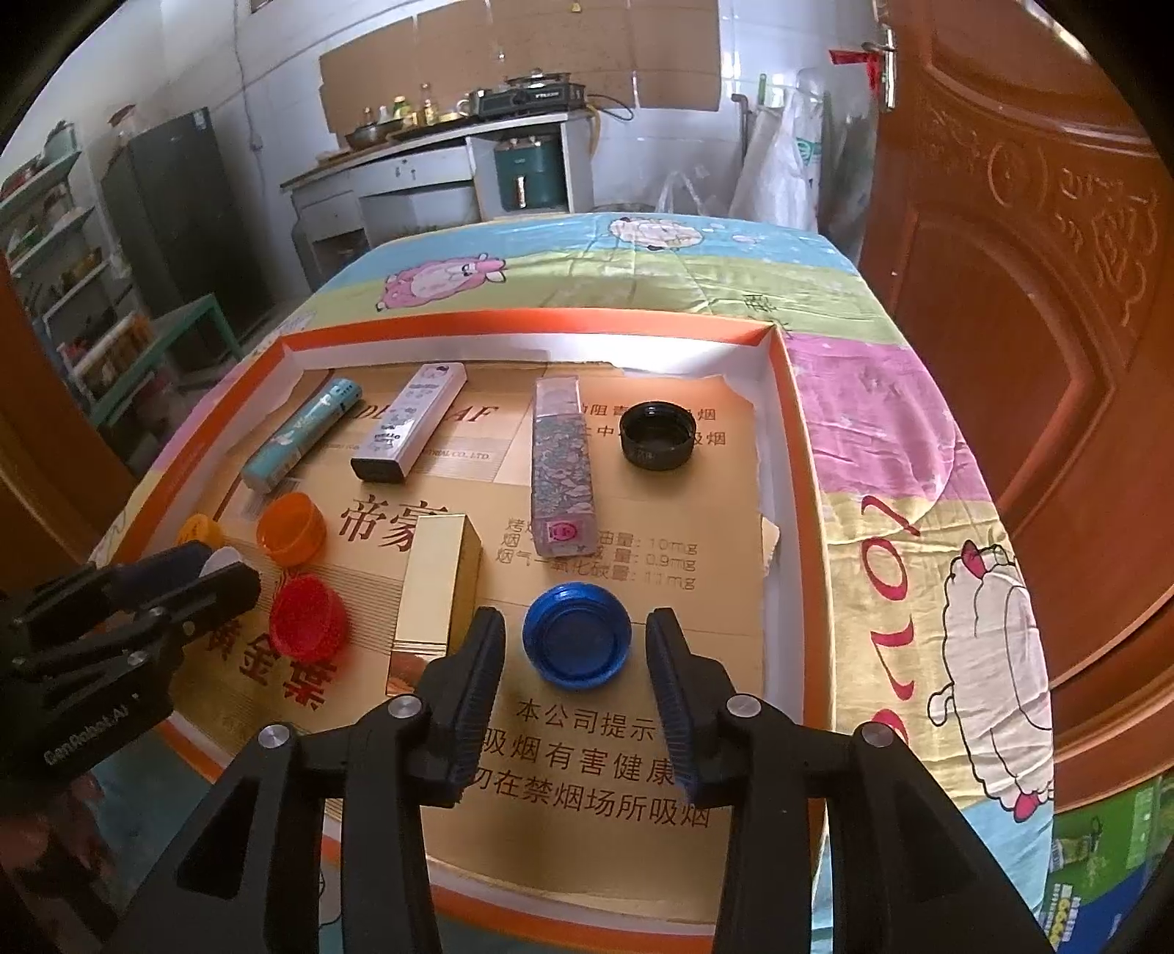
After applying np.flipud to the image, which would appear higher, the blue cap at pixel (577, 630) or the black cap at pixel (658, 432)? The blue cap
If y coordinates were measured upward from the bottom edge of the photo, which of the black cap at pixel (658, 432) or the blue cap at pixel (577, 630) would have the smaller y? The blue cap
